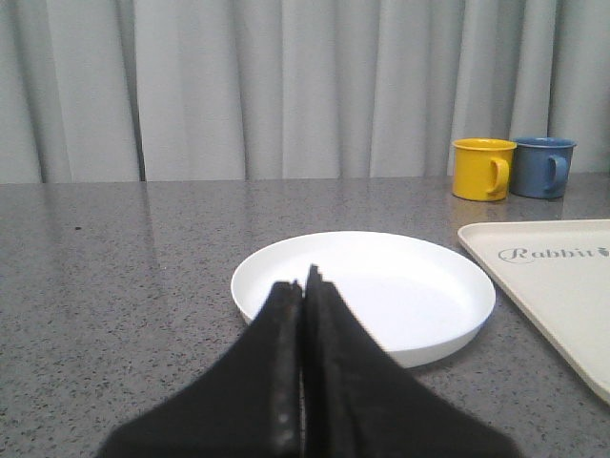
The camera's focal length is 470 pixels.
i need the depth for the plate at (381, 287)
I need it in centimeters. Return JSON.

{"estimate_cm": 37}

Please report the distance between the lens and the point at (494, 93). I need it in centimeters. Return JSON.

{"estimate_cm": 70}

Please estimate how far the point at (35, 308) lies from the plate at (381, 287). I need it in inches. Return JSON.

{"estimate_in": 10}

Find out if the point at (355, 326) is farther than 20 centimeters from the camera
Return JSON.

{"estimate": false}

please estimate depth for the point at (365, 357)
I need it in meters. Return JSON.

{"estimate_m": 0.08}

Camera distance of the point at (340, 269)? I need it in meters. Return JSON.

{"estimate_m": 0.40}

